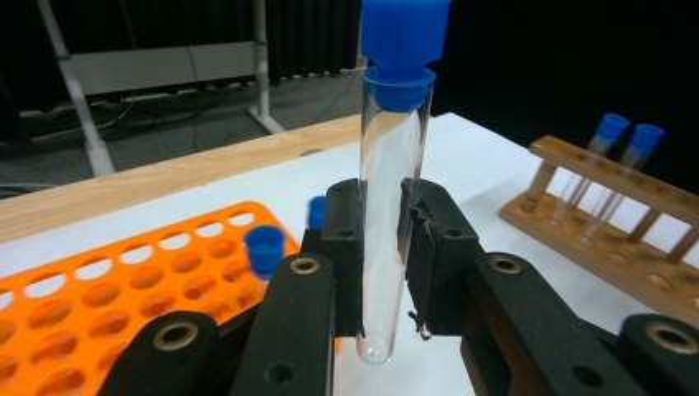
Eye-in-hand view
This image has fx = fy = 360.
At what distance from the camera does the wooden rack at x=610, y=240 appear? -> 331mm
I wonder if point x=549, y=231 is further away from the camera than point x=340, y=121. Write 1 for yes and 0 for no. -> 0
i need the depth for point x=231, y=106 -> 1973mm
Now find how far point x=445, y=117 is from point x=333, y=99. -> 1724mm
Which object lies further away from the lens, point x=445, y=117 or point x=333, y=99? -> point x=333, y=99
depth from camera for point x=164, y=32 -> 1692mm
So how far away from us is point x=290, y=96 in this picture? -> 2173mm
